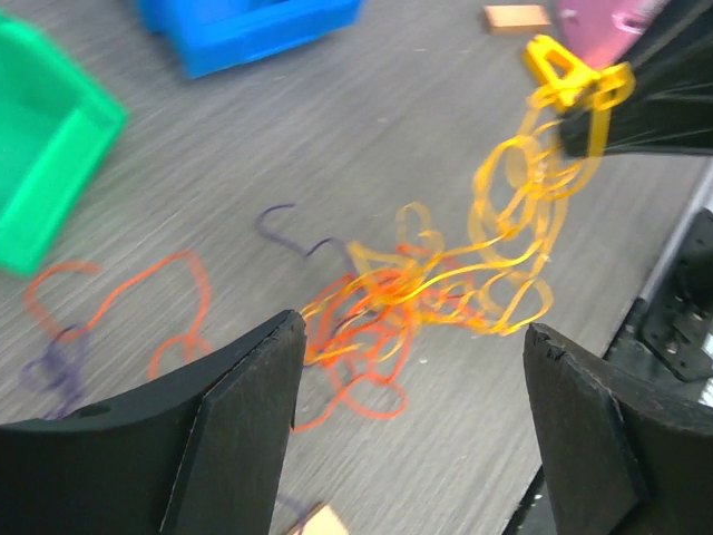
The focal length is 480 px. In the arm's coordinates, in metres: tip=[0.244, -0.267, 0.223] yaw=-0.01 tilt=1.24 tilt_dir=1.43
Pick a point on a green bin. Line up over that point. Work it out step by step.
Green bin: pixel (37, 122)
Going straight down, the gripper lands at: (310, 390)
Error right in the picture: about -0.195 m
Error up in the picture: about 0.167 m
Picture right, in the arm's axes = (cos(yaw), sin(yaw)) = (cos(-0.01), sin(-0.01)) = (1.000, -0.010)
Picture up, in the arm's axes = (-sin(yaw), cos(yaw)) = (0.010, 1.000)
Move = error right * picture right + error up * picture up = -0.195 * (1.000, -0.010) + 0.167 * (0.010, 1.000) = (-0.193, 0.169) m
Target = tip + move = (0.244, -0.267) + (-0.193, 0.169) = (0.051, -0.098) m
Distance to move = sqrt((-0.193)^2 + 0.169^2) = 0.257 m
Already lined up (within 0.02 m)? 0.257 >= 0.02, so no
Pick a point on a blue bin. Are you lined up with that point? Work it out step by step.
Blue bin: pixel (223, 33)
Going straight down, the gripper lands at: (310, 390)
Error right in the picture: about -0.086 m
Error up in the picture: about 0.230 m
Picture right, in the arm's axes = (cos(yaw), sin(yaw)) = (cos(-0.01), sin(-0.01)) = (1.000, -0.010)
Picture up, in the arm's axes = (-sin(yaw), cos(yaw)) = (0.010, 1.000)
Move = error right * picture right + error up * picture up = -0.086 * (1.000, -0.010) + 0.230 * (0.010, 1.000) = (-0.084, 0.231) m
Target = tip + move = (0.244, -0.267) + (-0.084, 0.231) = (0.160, -0.036) m
Distance to move = sqrt((-0.084)^2 + 0.231^2) = 0.246 m
Lined up (within 0.02 m)? 0.246 >= 0.02, so no
